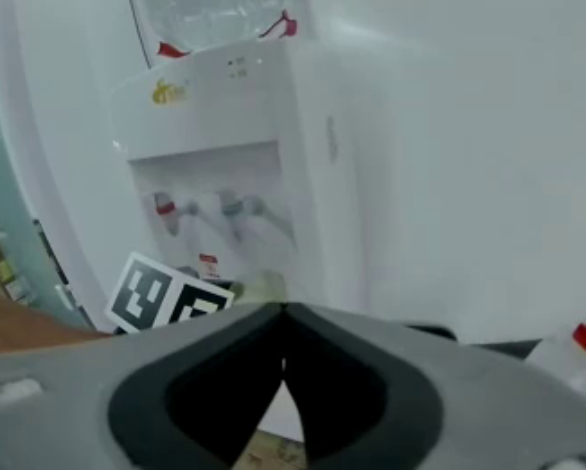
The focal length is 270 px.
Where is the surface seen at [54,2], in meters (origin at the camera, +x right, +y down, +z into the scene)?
(-0.713, -0.628, 0.434)

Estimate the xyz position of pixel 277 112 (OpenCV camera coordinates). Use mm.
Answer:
(-14, -112, 230)

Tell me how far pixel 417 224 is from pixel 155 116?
507 mm

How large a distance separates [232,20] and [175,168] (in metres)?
0.220

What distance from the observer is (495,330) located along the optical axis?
23.27 inches

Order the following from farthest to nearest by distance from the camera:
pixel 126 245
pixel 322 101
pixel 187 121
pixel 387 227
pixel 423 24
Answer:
pixel 126 245
pixel 387 227
pixel 423 24
pixel 322 101
pixel 187 121

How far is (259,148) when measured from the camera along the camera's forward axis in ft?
0.887

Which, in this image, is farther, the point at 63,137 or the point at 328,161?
the point at 63,137

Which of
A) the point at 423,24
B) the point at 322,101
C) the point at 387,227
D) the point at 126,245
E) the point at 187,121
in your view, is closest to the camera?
the point at 187,121

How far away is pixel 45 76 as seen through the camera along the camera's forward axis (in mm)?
499

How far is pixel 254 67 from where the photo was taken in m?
0.212

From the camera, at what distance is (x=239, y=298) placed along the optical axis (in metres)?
0.389

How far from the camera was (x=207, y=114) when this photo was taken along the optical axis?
0.251 m

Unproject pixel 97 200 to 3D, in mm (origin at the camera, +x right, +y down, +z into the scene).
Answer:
(-612, -81, 737)

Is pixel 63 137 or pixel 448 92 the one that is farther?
pixel 63 137

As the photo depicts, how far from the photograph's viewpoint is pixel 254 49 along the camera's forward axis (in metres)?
0.203

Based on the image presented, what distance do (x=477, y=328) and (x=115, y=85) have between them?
1.154m

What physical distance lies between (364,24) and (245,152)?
339mm

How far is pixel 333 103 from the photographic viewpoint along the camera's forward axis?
1.209 feet

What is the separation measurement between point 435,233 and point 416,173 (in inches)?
5.31

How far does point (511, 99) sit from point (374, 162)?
0.909ft

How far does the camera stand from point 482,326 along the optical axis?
59.9 centimetres

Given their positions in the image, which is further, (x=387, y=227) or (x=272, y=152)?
(x=387, y=227)
